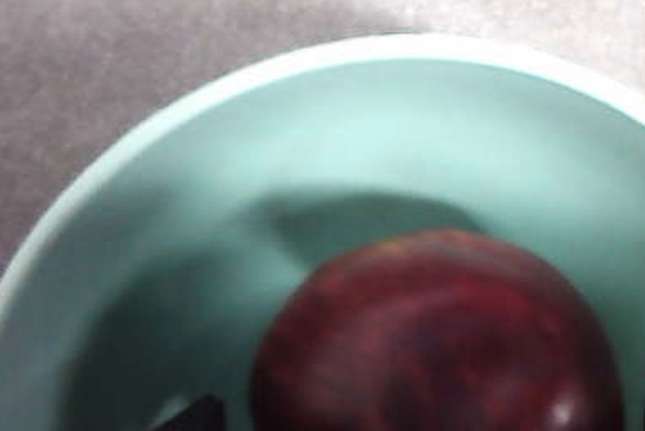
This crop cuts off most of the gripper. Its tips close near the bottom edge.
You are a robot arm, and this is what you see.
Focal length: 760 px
Tell me the distance from the camera to the teal bowl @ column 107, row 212. I need it in inches. Round it. Answer in a sentence.
In this image, the depth of the teal bowl is roughly 4 inches.
Compared with the jaws, is the teal bowl on the left or the right? Answer in a sentence.
With respect to the fingers, the teal bowl is located on the left.
Depth estimate for the plum, please. I need it in inches. Round it. Tell me briefly.
The plum is at a depth of 4 inches.
